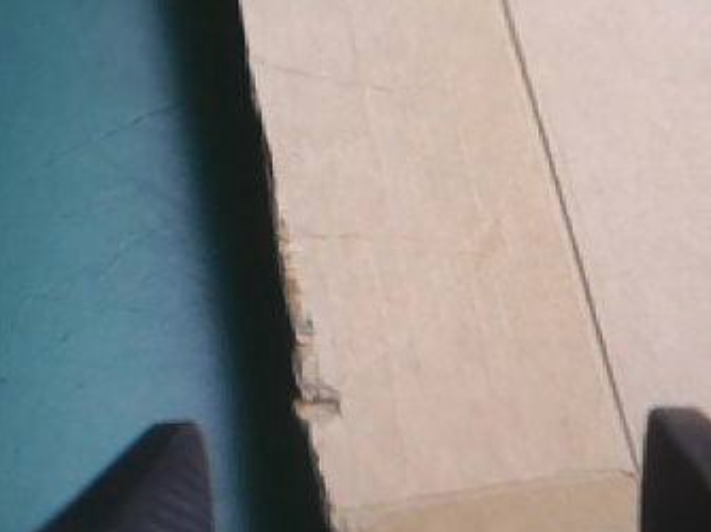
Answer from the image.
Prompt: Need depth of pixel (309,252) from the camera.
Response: Around 25.6 centimetres

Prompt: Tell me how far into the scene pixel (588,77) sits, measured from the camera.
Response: Around 31.6 centimetres

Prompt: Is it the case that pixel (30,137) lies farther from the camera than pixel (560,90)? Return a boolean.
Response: False

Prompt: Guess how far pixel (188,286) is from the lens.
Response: Around 24.8 centimetres

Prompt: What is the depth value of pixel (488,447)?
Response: Around 25.9 centimetres

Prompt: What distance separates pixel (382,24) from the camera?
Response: Around 29.4 centimetres

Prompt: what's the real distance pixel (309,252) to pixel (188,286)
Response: Around 3.0 centimetres

